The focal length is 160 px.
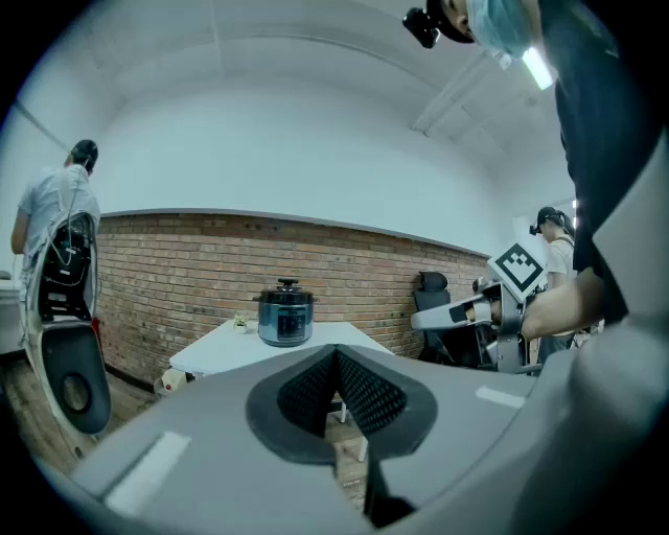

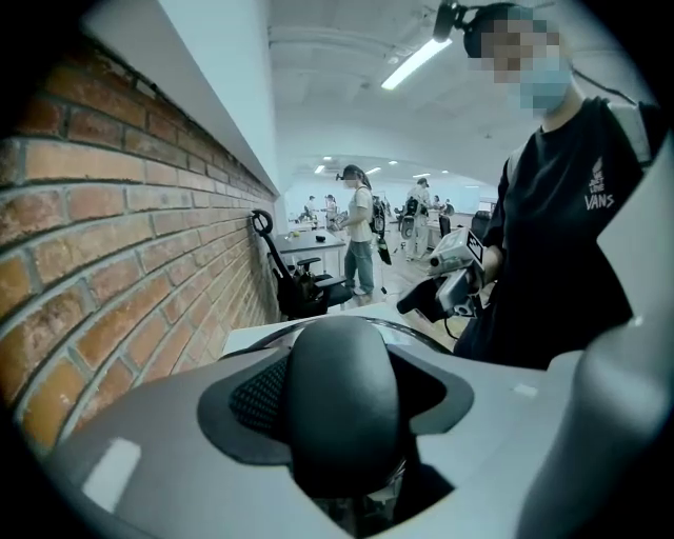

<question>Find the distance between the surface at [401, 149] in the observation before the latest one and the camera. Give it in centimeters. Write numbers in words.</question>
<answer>one hundred twenty-six centimetres</answer>
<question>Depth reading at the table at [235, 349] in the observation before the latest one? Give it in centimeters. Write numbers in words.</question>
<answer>fifty-one centimetres</answer>
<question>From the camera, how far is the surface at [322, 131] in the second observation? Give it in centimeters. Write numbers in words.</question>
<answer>two hundred thirty centimetres</answer>
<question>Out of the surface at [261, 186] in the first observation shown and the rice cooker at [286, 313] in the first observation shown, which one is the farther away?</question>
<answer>the surface at [261, 186] in the first observation shown</answer>
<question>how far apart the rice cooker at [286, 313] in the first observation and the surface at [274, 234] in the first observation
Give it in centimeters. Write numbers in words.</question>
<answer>sixty-three centimetres</answer>
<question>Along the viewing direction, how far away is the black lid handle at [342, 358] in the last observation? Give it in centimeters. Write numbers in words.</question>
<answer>nine centimetres</answer>
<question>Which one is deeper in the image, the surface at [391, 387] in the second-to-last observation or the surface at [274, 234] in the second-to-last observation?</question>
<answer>the surface at [274, 234] in the second-to-last observation</answer>
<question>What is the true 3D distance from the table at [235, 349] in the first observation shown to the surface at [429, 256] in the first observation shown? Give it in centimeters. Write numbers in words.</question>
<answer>one hundred sixty centimetres</answer>
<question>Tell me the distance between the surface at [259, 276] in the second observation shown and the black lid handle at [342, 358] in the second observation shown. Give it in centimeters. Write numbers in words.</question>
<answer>one hundred thirteen centimetres</answer>
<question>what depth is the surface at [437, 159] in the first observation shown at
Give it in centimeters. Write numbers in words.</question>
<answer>one hundred forty-two centimetres</answer>
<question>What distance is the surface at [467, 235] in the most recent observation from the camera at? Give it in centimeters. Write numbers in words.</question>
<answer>twenty-four centimetres</answer>
